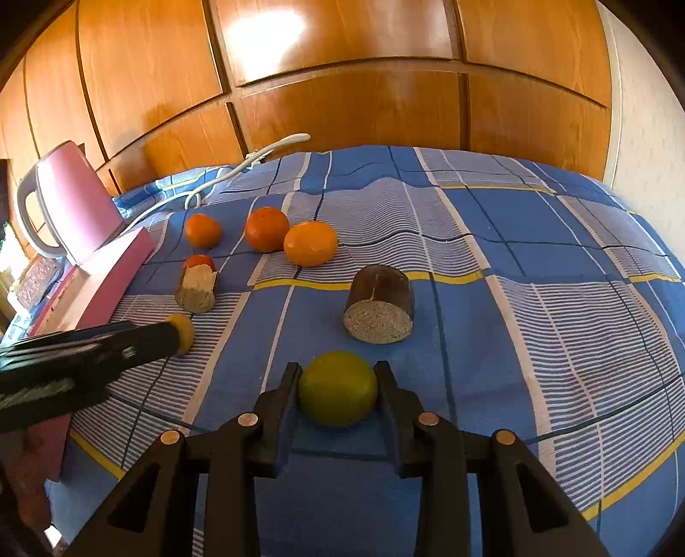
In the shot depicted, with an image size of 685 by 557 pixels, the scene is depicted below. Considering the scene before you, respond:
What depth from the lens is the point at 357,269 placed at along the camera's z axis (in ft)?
0.593

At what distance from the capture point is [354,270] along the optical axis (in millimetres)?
181

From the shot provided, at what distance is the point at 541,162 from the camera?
33.7cm

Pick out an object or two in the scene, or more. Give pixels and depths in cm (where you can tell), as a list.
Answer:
- green citrus fruit (338, 388): 9.5 cm
- pink kettle (73, 202)
- yellow fruit (183, 328): 14.7 cm

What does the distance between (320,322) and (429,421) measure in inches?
3.57

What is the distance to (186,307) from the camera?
0.172 m

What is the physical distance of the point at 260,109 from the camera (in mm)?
350

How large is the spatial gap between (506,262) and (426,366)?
11.0cm

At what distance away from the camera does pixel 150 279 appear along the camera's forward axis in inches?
8.98

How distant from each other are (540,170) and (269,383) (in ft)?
1.511

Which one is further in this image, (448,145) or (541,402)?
(448,145)

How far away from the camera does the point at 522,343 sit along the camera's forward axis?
0.115m

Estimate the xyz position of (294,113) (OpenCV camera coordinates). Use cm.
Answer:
(-6.9, -30.9, 35.5)

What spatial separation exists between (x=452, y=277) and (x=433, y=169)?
21.2 cm

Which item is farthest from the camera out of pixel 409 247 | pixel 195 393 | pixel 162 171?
pixel 162 171

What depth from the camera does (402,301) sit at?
0.120 meters

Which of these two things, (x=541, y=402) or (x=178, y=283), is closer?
(x=541, y=402)

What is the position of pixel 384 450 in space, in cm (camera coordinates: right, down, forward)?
(2.0, 6.2, 9.5)
